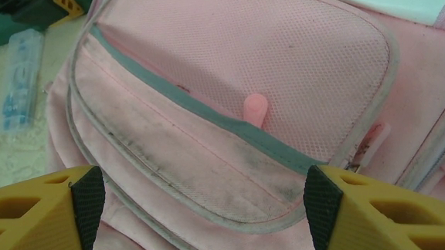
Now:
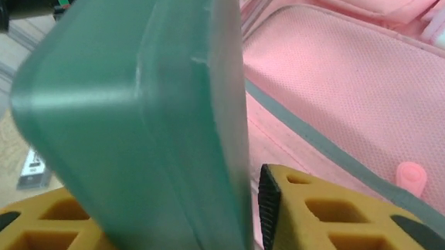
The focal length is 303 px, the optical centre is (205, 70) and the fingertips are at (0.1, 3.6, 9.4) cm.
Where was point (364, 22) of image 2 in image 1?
out of view
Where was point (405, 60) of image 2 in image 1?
out of view
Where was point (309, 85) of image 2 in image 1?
[171, 36]
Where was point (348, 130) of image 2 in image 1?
[206, 74]
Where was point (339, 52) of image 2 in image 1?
out of view
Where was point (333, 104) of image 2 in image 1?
[193, 51]
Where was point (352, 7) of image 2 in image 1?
out of view
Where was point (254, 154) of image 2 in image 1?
[123, 117]
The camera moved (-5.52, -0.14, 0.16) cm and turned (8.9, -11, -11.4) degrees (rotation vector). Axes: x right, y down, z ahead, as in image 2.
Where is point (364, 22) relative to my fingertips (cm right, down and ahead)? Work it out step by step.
Match in image 1: out of view, so can't triangulate
Depth ≈ 22.6 cm
Right of the camera = (x − centre x) × depth ÷ focal length = (364 − 205) × 22.6 ÷ 303 = 11.9 cm
Down from the camera = (y − centre y) × depth ÷ focal length = (22 − 70) × 22.6 ÷ 303 = -3.6 cm
Offset = (right, down, depth) − fingertips = (11.9, -3.6, 22.6) − (0.1, 3.6, 9.4) = (11.8, -7.2, 13.2) cm
Between the fingers? no
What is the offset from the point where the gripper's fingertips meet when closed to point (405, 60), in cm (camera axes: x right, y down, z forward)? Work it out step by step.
Match in image 1: out of view, so can't triangulate
Depth ≈ 19.4 cm
Right of the camera ≈ 13.0 cm
Down from the camera ≈ -0.7 cm
Offset = (right, down, depth) − fingertips = (13.0, -0.7, 19.4) − (0.1, 3.6, 9.4) = (12.9, -4.3, 10.0) cm
Between the fingers? no
